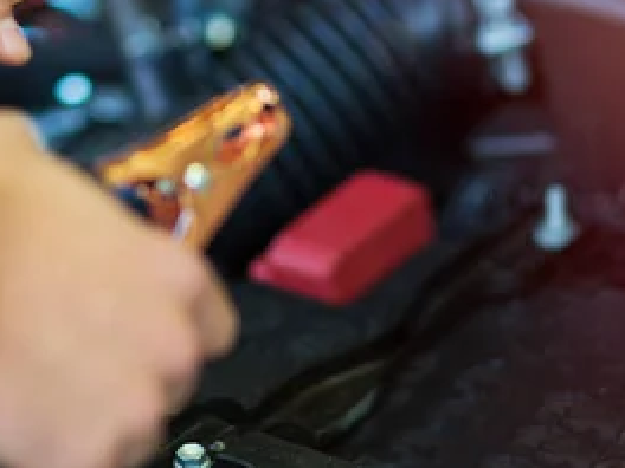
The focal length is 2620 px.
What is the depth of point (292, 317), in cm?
114.3
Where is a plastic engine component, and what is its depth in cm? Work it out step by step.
Location: (349, 239)
Edge pixels: (259, 282), (429, 197)
Size in the image = sqrt((429 - 259)^2 + (282 - 197)^2) = 190 px
Real size: about 8.6 cm
Distance from the camera = focal length * real size / size in the image = 2620 * 8.6 / 190 = 118.6 cm
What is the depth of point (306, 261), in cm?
116.3
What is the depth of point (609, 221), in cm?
120.8
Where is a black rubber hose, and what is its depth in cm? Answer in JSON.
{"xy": [344, 91], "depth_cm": 126.8}
